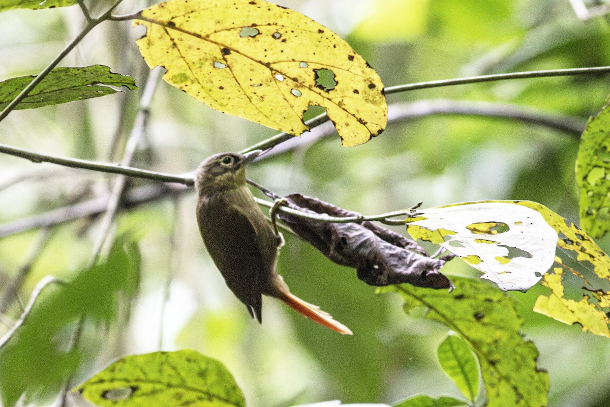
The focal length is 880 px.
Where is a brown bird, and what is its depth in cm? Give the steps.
Pixel: (244, 238)
Edge pixels: (204, 161), (342, 333)
Span in pixels = √((342 - 204)² + (333 - 161)²) = 221 px
Actual span ≈ 15.3 cm
Distance = focal length · actual span / span in pixels = 880 · 15.3 / 221 = 60.9 cm
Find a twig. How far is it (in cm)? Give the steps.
Pixel: (125, 162)
Edge pixels: (92, 264), (156, 68)
Span in pixels = √((156 - 92)² + (264 - 68)²) = 206 px
Actual span ≈ 19.6 cm
Distance = focal length · actual span / span in pixels = 880 · 19.6 / 206 = 83.7 cm
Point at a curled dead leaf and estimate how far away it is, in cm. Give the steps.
Pixel: (365, 247)
Edge pixels: (278, 213), (452, 286)
Span in pixels = √((452 - 278)² + (286 - 213)²) = 189 px
Actual span ≈ 11.7 cm
Distance = focal length · actual span / span in pixels = 880 · 11.7 / 189 = 54.5 cm
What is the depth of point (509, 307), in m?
0.619
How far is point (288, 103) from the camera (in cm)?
52.9
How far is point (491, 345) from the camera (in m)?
0.621
